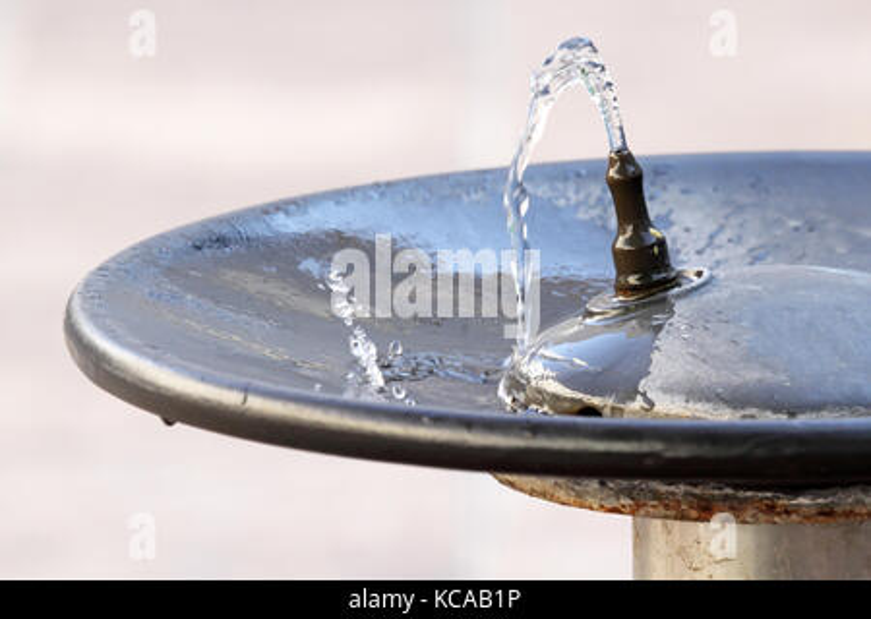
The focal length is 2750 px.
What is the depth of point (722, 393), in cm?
78.1
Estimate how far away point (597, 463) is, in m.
0.670
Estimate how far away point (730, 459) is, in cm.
66.5
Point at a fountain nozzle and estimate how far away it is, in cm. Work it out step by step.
Location: (635, 233)
Endpoints: (620, 151), (647, 294)
Size in pixels = √((647 - 620)² + (294 - 151)²) = 146 px
Actual size ≈ 4.5 cm
Depth = focal length × actual size / size in pixels = 2750 × 4.5 / 146 = 84.8 cm
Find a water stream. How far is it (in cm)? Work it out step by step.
Location: (542, 103)
Endpoints: (515, 354), (585, 41)
Size in pixels = √((585 - 515)² + (354 - 41)²) = 321 px
Actual size ≈ 10.3 cm
Depth = focal length × actual size / size in pixels = 2750 × 10.3 / 321 = 88.2 cm
